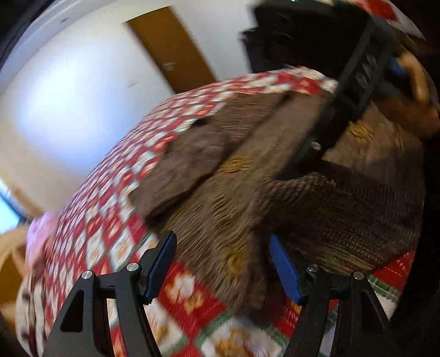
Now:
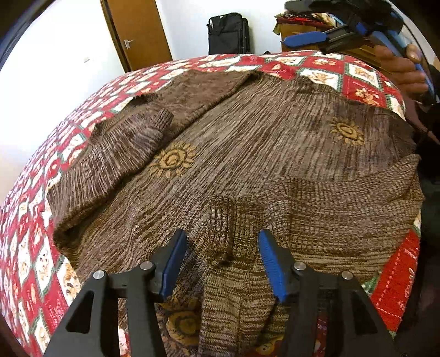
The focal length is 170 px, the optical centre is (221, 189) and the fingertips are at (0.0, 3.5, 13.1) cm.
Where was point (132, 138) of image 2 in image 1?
[200, 153]
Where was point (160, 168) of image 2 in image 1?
[226, 172]
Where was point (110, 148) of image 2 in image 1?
[184, 161]
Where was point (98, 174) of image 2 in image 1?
[178, 178]
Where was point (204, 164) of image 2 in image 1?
[256, 167]
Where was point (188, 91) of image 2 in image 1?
[238, 113]
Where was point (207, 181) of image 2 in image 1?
[259, 177]
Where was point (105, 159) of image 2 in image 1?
[181, 168]
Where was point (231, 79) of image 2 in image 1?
[270, 100]
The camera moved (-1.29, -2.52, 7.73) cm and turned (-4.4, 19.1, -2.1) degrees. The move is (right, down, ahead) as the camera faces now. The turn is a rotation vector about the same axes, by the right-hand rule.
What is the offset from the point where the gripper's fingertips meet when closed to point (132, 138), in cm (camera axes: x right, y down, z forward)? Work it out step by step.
Match in image 1: (200, 153)
Lens distortion: too large to triangulate
Depth ≈ 19.0 cm
Right of the camera ≈ -11.6 cm
Down from the camera ≈ -6.6 cm
From the fingertips = (right, down, depth) − fingertips = (-11.6, -6.6, 19.0) − (0.0, 3.5, 13.1) = (-11.6, -10.1, 5.9) cm
Between the fingers? no
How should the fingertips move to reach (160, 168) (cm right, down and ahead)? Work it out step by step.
Match in image 1: (226, 172)
Lens distortion: small
With the camera's turn undone = (226, 172) rotated by (4.4, -19.1, 2.1) degrees = (168, 157)
Parallax in y = 157 − 168 = -11 px
Pixels from centre = 157 − 189 = -32 px
Depth = (focal length × move down − pixels from centre × move ahead) ÷ parallax = (170 × (-2.52) − (-32) × 7.73) ÷ (-11) = (-428.4 − (-247.36)) ÷ (-11) = -181.04 ÷ (-11) = 16.5 cm
Right of the camera ≈ -6.2 cm
Down from the camera ≈ -2.2 cm
From the fingertips = (right, down, depth) − fingertips = (-6.2, -2.2, 16.5) − (0.0, 3.5, 13.1) = (-6.2, -5.7, 3.4) cm
Between the fingers? no
